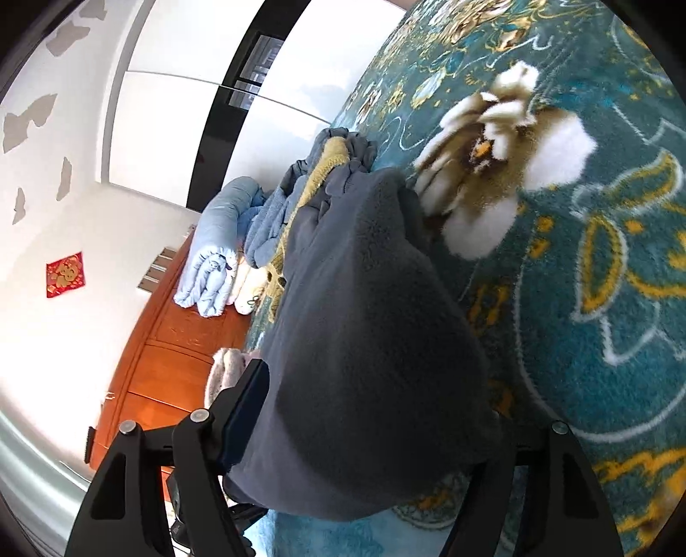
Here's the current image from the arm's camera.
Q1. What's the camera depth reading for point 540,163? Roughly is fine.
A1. Roughly 0.1 metres.

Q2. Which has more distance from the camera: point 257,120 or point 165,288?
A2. Point 257,120 sits farther back.

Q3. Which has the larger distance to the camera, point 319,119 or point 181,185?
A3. I'd go with point 181,185.

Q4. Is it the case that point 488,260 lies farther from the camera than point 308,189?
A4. No

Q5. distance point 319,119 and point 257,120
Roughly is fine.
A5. Around 0.4 metres, point to point.

